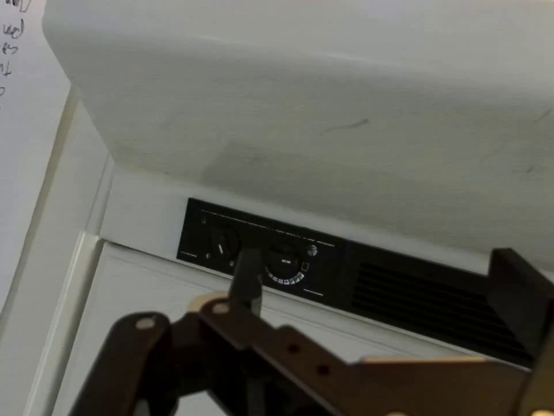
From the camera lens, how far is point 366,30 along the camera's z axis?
0.17 m

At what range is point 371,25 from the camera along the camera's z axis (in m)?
0.17

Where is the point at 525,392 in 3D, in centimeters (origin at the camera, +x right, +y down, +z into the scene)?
(4.4, 3.3, 7.3)

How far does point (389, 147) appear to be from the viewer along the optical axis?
0.20m

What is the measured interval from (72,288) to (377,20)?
340 mm

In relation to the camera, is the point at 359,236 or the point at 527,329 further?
the point at 359,236

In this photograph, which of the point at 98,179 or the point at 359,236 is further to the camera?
the point at 98,179

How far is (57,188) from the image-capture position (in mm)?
399

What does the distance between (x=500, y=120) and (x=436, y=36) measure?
0.04 meters

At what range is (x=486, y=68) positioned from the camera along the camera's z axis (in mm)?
156

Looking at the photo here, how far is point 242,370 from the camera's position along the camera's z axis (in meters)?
0.10

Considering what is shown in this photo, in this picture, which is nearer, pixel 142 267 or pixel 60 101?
pixel 142 267

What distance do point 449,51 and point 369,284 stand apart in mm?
177

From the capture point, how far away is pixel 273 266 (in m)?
0.31

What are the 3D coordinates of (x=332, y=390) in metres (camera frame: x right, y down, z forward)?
(0.010, 0.033, 0.077)

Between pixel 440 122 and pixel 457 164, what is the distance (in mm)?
31

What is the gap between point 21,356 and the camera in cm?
38.6

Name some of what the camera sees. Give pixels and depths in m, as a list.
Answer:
- black panel (339,260): 0.301 m
- hood (359,126): 0.198 m
